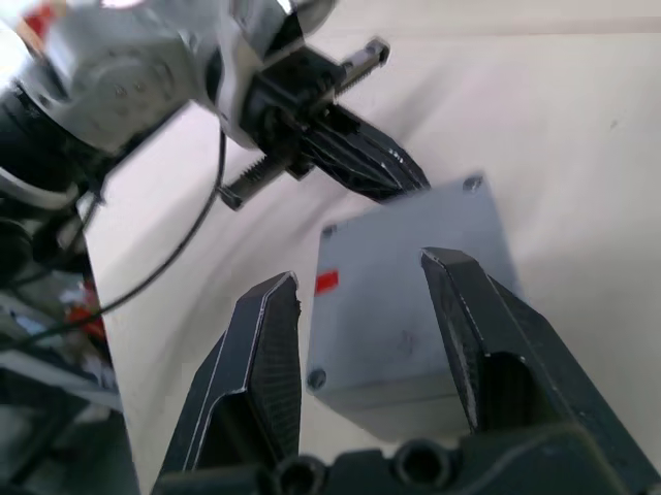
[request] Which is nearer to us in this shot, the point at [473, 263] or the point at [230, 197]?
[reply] the point at [473, 263]
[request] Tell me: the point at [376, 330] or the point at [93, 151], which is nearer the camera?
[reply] the point at [376, 330]
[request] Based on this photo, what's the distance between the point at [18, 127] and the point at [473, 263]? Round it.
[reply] about 9 inches
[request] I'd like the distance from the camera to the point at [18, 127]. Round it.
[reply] about 8 inches
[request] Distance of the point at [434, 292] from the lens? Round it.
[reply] about 4 inches
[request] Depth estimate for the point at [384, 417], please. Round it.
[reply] about 5 inches
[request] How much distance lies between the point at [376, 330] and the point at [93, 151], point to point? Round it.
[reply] about 8 inches
